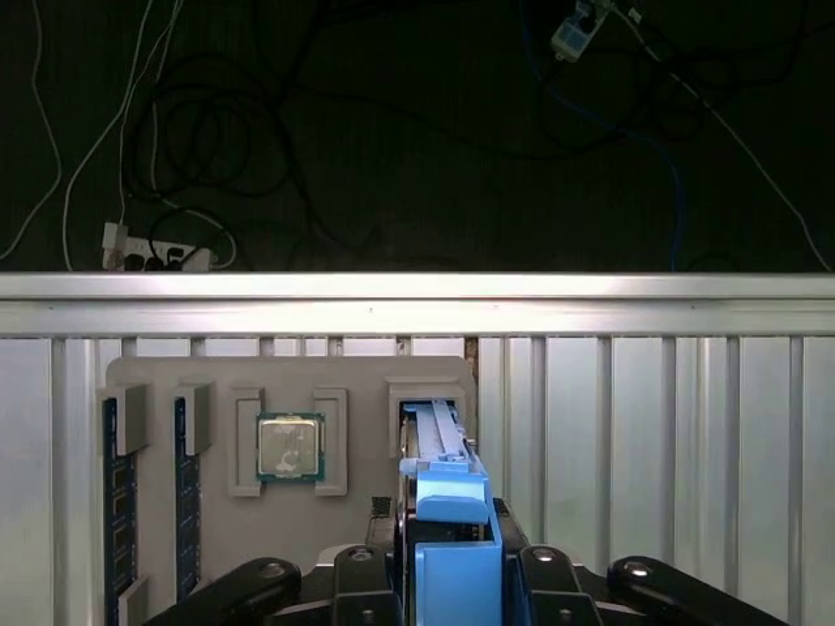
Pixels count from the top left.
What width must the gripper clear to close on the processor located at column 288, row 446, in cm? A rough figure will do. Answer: 4
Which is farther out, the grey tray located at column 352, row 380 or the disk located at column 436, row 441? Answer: grey tray
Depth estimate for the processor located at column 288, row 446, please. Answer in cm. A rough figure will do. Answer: 28
